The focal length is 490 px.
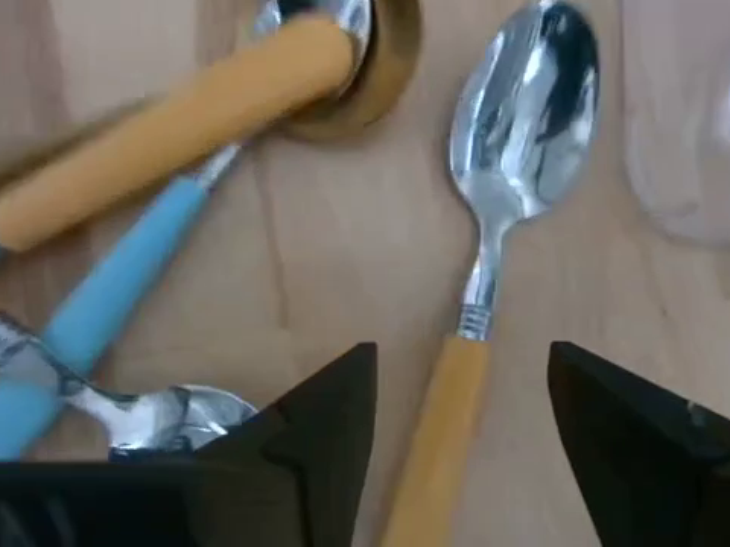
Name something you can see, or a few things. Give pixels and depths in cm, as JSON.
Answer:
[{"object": "orange spoon", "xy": [496, 213], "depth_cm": 14.2}, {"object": "blue spoon", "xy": [107, 310], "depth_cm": 12.9}]

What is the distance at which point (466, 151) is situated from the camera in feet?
0.453

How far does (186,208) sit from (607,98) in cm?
13.2

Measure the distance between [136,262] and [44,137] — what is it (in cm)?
4.0

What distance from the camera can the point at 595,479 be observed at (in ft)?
0.265

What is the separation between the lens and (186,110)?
126 mm

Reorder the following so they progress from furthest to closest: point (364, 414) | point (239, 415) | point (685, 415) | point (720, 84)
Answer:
point (720, 84), point (239, 415), point (364, 414), point (685, 415)

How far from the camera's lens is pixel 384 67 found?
0.448ft

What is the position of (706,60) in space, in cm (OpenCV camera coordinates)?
(11.6, -7.3, 15.5)

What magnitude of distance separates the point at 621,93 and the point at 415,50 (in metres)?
0.070

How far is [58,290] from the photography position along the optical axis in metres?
0.134

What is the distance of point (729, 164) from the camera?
6.12 inches

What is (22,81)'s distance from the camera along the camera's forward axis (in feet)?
0.440

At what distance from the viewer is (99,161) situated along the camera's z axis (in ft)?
0.409

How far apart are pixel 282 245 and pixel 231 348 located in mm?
31

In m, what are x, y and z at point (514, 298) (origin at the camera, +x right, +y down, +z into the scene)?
(0.046, 0.008, 0.147)

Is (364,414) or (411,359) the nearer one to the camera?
(364,414)

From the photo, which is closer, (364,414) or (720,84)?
(364,414)
